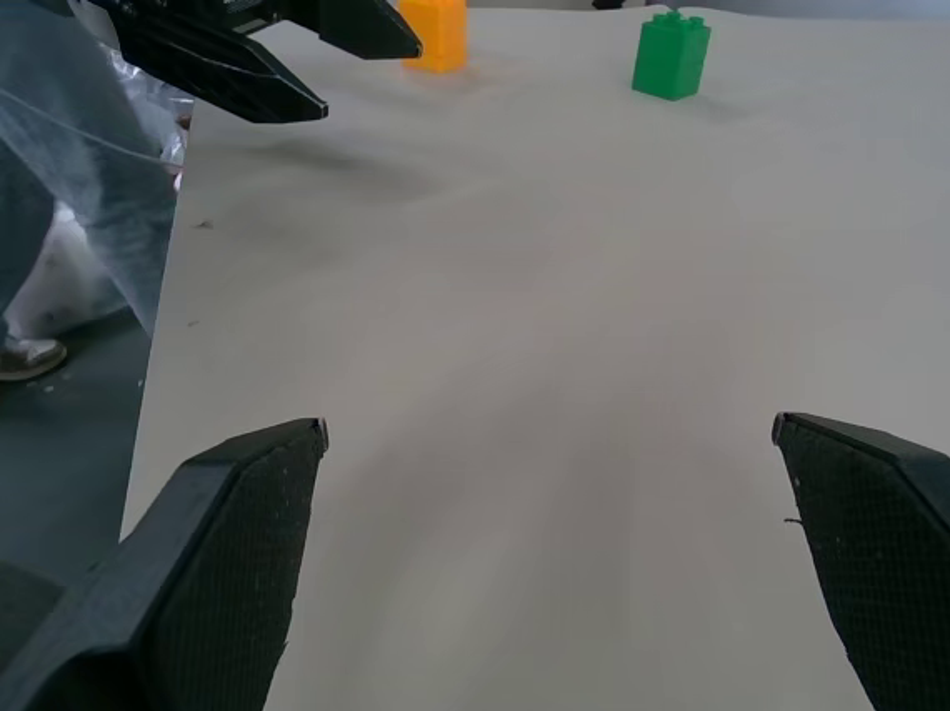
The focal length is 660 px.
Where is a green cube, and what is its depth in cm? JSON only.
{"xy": [672, 50], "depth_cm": 39.2}
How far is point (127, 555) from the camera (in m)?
0.061
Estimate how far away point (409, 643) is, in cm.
11.5
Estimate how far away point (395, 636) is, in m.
0.115
